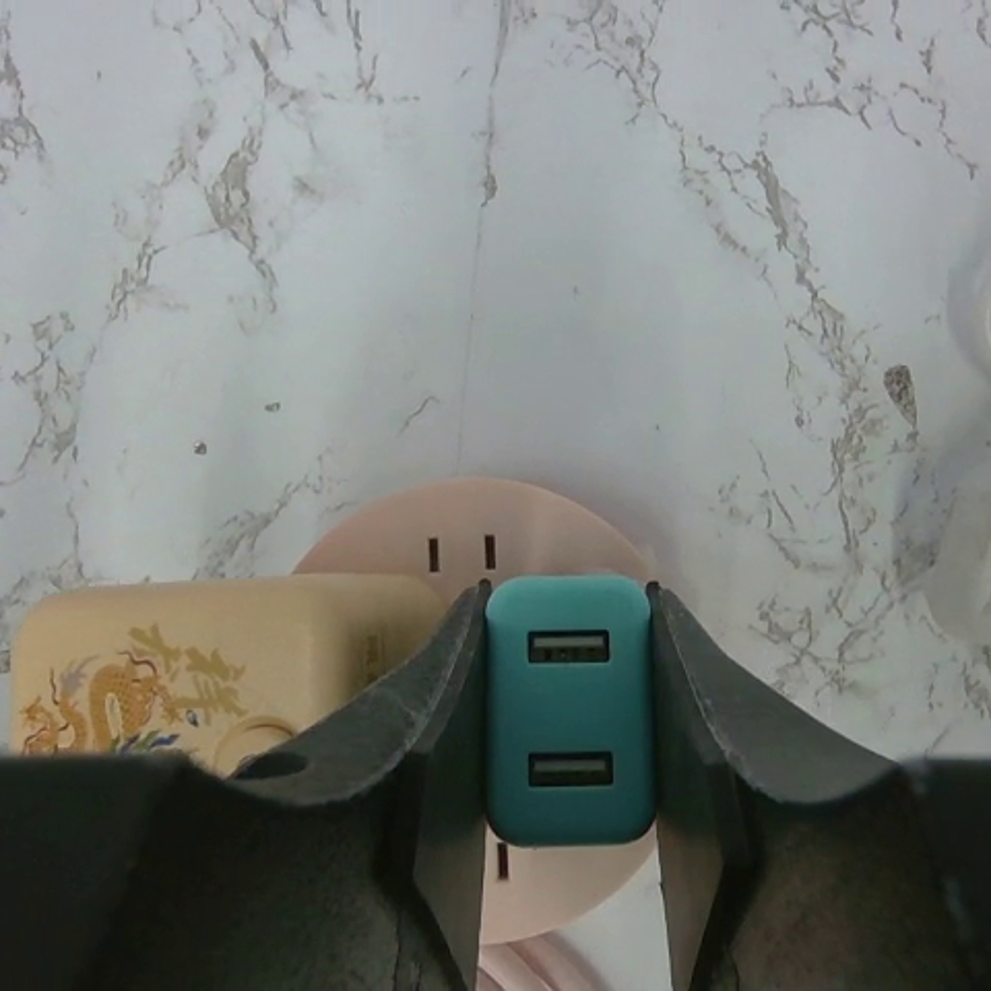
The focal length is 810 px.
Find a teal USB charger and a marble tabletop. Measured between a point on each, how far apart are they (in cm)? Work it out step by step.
Teal USB charger: at (570, 713), depth ≈ 11.7 cm
Marble tabletop: at (236, 248), depth ≈ 22.3 cm
Offset across the image ≈ 13.8 cm
Depth offset = 22.3 − 11.7 = 10.6 cm
Straight-line distance = √(offset across the image² + depth offset²) = √(13.8² + 10.6²) = 17.4 cm
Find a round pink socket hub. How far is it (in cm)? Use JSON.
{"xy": [475, 527], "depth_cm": 17.7}
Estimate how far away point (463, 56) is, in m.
0.224
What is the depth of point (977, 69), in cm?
21.2
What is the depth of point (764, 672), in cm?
19.9
